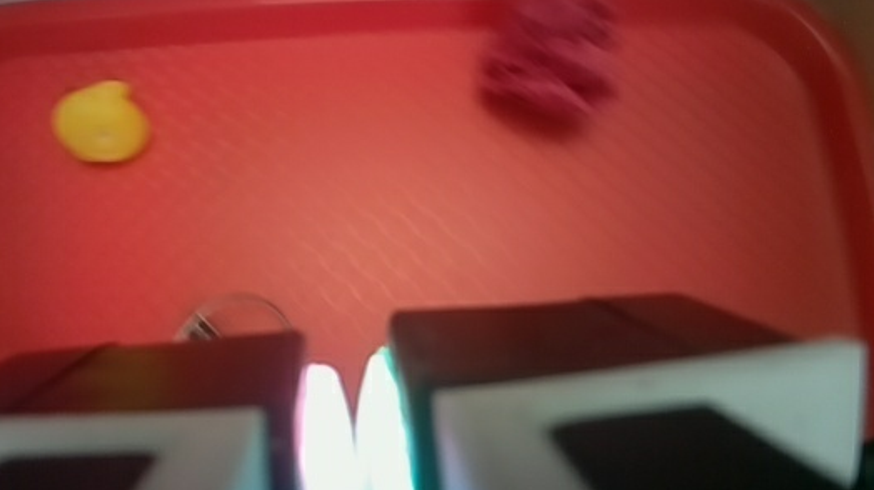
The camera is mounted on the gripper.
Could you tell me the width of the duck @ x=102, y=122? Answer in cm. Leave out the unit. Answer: 3.3
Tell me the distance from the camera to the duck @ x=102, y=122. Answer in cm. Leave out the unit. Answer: 21.1
